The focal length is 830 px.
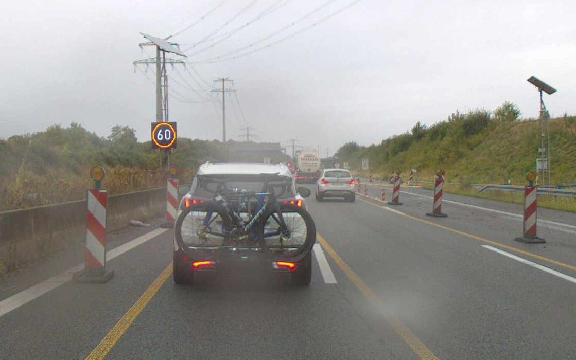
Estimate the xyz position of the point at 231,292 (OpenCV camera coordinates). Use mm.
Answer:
(-659, 1239, 9627)

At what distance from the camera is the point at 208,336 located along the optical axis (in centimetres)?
767

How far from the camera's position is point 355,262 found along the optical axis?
45.4 ft

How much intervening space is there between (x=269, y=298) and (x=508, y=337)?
2.88 metres

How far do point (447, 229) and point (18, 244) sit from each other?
12.4 meters

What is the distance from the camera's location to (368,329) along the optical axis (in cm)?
801

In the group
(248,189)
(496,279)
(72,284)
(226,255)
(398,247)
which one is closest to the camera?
(226,255)

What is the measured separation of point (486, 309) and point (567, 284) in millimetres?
2663

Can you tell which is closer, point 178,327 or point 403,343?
point 403,343

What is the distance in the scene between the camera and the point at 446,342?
24.3ft

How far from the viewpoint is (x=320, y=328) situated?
7.99 metres

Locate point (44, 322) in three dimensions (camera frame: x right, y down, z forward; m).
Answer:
(-2.39, 1.34, 8.11)

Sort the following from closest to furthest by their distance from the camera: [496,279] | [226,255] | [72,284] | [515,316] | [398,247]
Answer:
[515,316] < [226,255] < [72,284] < [496,279] < [398,247]

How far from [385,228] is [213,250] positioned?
40.9 ft

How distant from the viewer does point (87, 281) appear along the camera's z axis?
36.1 feet

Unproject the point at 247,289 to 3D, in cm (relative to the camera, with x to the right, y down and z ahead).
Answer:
(-46, 119, 950)

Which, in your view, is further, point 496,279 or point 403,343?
point 496,279

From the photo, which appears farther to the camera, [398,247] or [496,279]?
[398,247]

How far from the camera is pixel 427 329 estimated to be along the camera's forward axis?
803cm

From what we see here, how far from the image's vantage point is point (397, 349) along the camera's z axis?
7121 millimetres

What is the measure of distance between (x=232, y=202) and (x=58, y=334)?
2.72 metres

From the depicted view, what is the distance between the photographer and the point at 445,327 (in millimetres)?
8157

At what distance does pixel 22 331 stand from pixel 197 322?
1714 mm
